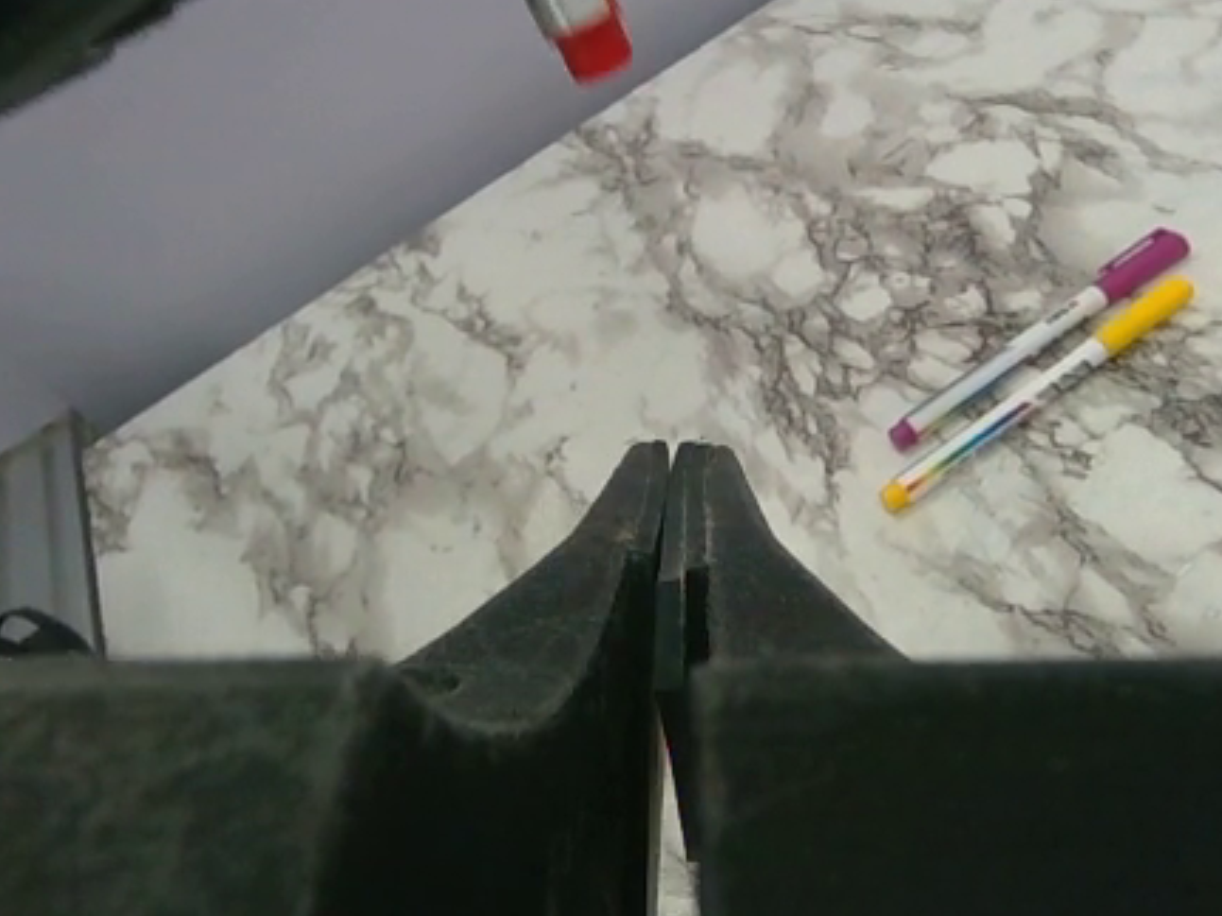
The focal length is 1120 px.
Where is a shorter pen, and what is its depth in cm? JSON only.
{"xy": [1166, 299], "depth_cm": 41.3}
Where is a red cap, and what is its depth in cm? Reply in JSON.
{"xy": [593, 52], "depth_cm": 14.3}
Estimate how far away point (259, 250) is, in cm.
67.3
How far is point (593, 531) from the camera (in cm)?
10.9
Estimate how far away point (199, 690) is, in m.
0.034
